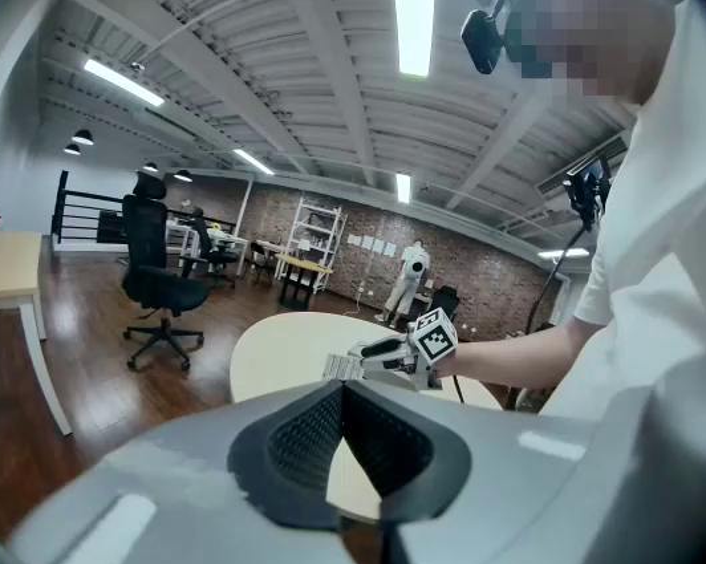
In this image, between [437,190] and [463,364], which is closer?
[463,364]

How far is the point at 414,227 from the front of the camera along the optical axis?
4.273 metres

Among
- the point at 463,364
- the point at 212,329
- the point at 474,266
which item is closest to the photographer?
the point at 463,364

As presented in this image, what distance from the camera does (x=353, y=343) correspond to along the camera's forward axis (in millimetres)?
882

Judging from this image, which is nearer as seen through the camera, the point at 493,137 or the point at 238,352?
the point at 238,352

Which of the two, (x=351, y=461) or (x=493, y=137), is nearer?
(x=351, y=461)

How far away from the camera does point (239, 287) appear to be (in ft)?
10.251

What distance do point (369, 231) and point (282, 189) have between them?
99.41 inches

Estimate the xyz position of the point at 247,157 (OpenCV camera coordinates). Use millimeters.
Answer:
(-1963, -2381, 3110)

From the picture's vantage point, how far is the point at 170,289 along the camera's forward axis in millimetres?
1033

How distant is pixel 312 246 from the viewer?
408.2 centimetres

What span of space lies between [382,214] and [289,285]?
2.575m

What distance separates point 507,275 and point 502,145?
3.382 metres

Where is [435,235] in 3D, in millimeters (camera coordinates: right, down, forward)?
(1833, -1010, 4227)

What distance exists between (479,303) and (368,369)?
4.733 m

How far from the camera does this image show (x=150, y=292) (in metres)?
0.849

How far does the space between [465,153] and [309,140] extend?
2.662 metres

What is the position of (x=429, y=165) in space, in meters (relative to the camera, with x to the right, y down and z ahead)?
(1.311, -1.945, 3.002)

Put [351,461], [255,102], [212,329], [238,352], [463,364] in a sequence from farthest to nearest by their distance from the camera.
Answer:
[255,102] → [212,329] → [238,352] → [463,364] → [351,461]

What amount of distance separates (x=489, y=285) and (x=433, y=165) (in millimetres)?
2906

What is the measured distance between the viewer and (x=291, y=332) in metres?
0.777

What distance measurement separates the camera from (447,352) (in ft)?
1.225

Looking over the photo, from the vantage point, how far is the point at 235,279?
342.2cm
